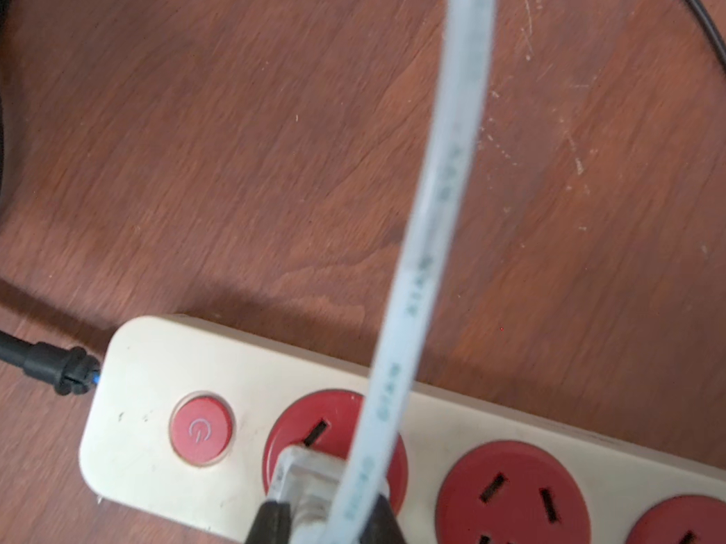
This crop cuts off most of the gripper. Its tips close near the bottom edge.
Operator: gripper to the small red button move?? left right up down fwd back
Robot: 3.3 cm to the left, 0.0 cm up and 2.5 cm forward
